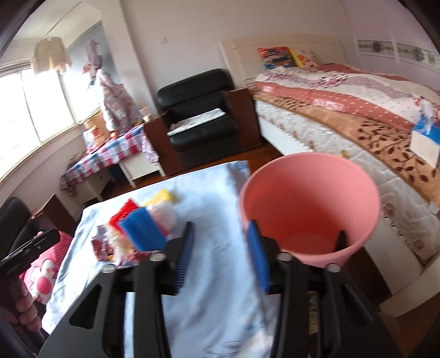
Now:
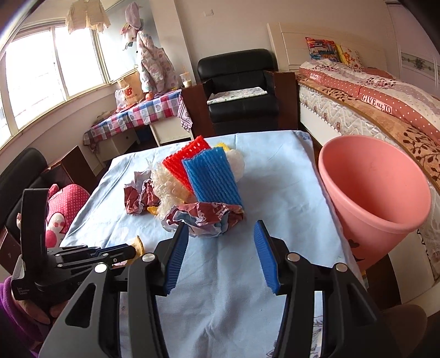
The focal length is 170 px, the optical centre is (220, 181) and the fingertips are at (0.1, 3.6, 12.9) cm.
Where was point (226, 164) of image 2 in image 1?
[151, 220]
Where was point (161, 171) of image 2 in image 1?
[111, 227]
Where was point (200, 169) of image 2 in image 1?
[133, 227]
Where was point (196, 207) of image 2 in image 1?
[134, 256]
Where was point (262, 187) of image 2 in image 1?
[195, 228]
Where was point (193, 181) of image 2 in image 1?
[131, 236]
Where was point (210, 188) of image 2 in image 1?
[144, 240]
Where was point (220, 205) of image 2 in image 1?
[150, 254]
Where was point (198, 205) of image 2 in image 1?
[134, 255]
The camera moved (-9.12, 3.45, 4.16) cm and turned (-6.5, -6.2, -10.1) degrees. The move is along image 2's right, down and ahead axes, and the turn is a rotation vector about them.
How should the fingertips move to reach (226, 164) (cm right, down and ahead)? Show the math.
Same point in image 1: (151, 220)
Lens distortion: too large to triangulate
Depth by eye ≈ 20.7 cm
Right of the camera = (x - centre x) × depth / focal length = (226 - 220) × 20.7 / 170 = 0.7 cm
Down from the camera = (y - centre y) × depth / focal length = (164 - 181) × 20.7 / 170 = -2.1 cm
From the fingertips = (right, down, depth) - fingertips = (0.7, -2.1, 20.7) - (0.1, 3.6, 12.9) = (0.6, -5.7, 7.8) cm
Would closing now pinch that exact spot? no
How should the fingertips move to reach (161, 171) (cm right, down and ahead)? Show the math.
Same point in image 1: (111, 227)
Lens distortion: too large to triangulate
Depth by eye ≈ 24.8 cm
Right of the camera ≈ -9.0 cm
Down from the camera ≈ -1.6 cm
From the fingertips = (right, down, depth) - fingertips = (-9.0, -1.6, 24.8) - (0.1, 3.6, 12.9) = (-9.1, -5.2, 11.9) cm
Would closing now pinch that exact spot? no
